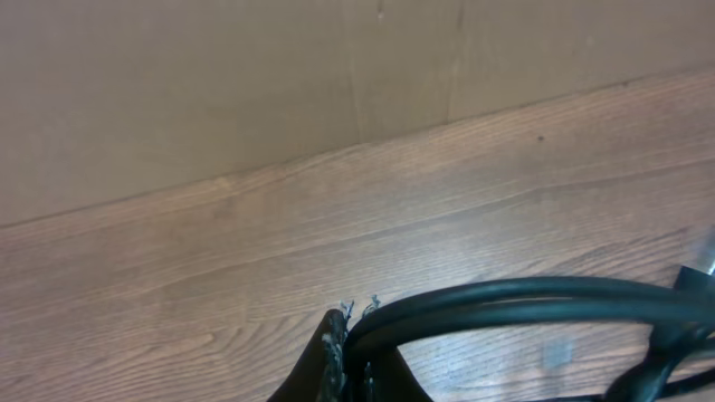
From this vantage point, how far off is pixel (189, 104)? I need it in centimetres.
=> The camera is 47.1 cm from pixel (189, 104).
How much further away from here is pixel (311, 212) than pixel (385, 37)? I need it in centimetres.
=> 11.1 cm more distance.
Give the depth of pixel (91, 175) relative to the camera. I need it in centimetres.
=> I'd say 55.0 cm.
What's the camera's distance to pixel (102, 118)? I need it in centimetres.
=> Estimated at 46.6 cm.
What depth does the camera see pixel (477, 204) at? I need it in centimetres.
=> I'd say 52.3 cm.
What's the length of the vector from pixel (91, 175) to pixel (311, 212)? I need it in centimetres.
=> Close to 34.2 cm.
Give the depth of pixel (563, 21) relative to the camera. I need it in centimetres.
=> Looks like 46.9 cm.
